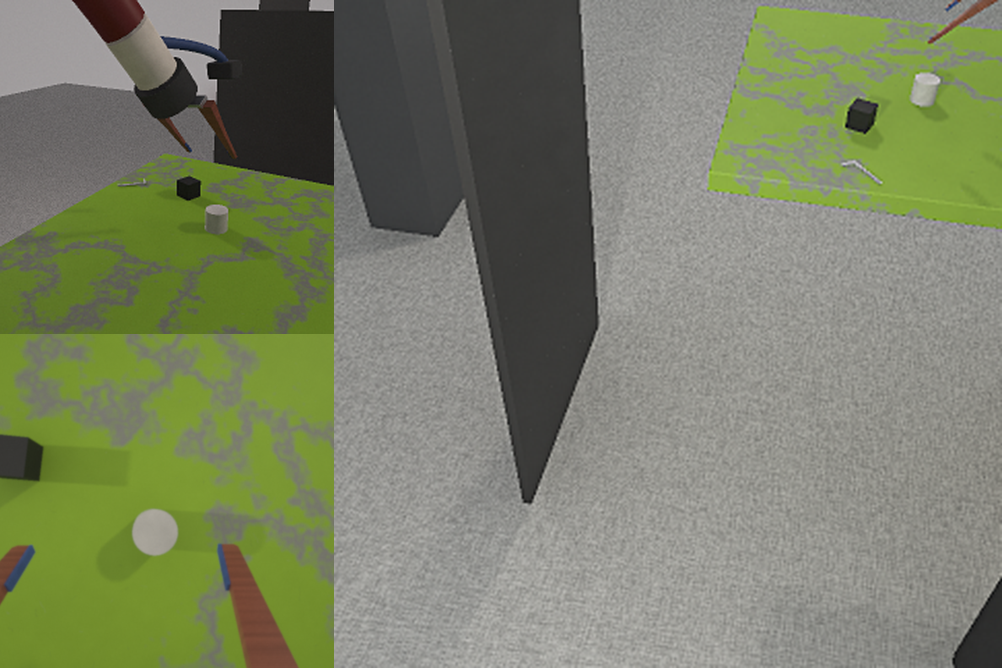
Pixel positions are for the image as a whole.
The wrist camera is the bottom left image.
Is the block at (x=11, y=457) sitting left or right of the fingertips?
The block at (x=11, y=457)? left.
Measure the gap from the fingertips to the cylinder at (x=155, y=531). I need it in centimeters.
About 8.7 centimeters.
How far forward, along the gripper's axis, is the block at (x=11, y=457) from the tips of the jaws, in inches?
About 3.7 inches.
